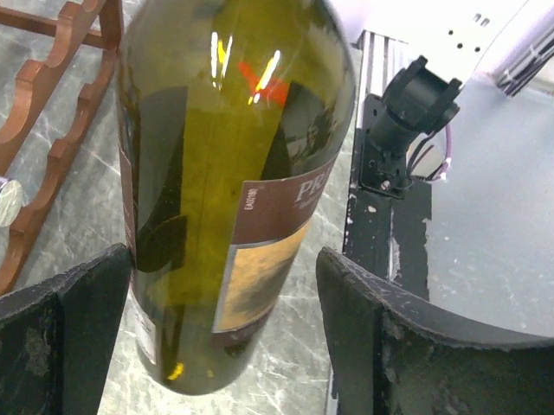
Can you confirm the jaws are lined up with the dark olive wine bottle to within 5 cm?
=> no
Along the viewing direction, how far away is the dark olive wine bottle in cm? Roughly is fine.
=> Depth: 9 cm.
